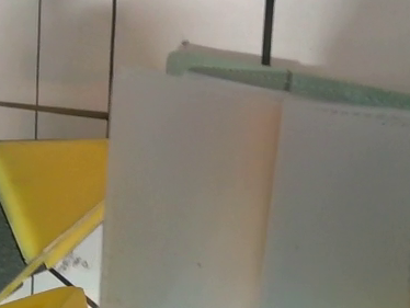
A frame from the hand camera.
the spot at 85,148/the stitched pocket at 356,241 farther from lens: spot at 85,148
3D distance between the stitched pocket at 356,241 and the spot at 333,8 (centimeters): 7
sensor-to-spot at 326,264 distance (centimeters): 7
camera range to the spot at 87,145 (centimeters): 14
